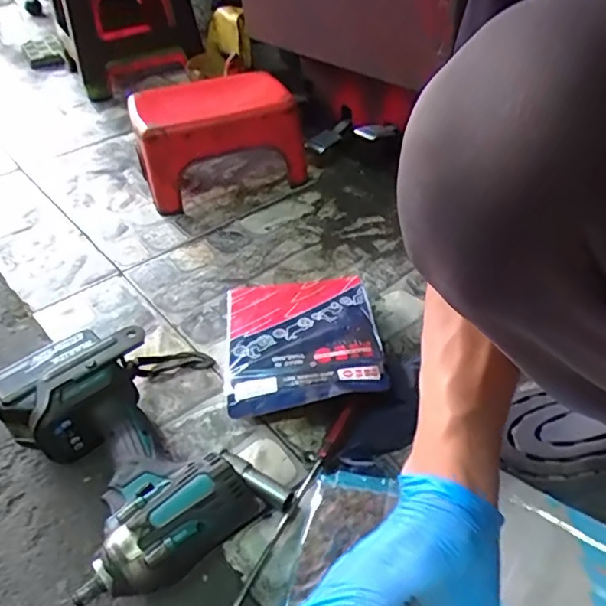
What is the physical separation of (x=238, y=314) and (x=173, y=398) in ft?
0.383

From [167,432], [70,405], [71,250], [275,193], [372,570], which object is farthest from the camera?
[275,193]

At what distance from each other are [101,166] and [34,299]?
0.372 metres

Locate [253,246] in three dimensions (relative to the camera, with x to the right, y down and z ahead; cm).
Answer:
(-6.9, -7.8, 79.0)

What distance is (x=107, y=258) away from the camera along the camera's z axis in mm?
787

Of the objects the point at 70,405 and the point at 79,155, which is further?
the point at 79,155

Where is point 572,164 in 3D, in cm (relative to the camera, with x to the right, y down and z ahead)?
(9.0, -4.6, 18.9)

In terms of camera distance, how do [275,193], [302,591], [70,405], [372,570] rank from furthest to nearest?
[275,193] > [70,405] > [302,591] > [372,570]

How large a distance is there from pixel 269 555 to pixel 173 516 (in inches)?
3.55

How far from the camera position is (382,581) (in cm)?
27.1

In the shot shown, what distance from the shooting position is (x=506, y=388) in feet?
1.163

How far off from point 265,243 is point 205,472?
0.403m

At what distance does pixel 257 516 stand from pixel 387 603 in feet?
0.809

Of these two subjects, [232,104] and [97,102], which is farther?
[97,102]

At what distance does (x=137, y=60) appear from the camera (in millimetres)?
1148

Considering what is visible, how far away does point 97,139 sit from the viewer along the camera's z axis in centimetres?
105.1

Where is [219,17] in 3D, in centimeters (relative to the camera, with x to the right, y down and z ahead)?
(-14.6, -50.4, 100.0)

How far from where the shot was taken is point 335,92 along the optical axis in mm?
902

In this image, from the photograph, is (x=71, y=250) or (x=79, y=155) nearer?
(x=71, y=250)

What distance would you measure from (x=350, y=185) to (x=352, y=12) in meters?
0.247

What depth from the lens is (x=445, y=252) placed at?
0.711 feet

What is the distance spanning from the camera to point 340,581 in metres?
0.285

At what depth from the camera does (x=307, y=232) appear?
0.809m
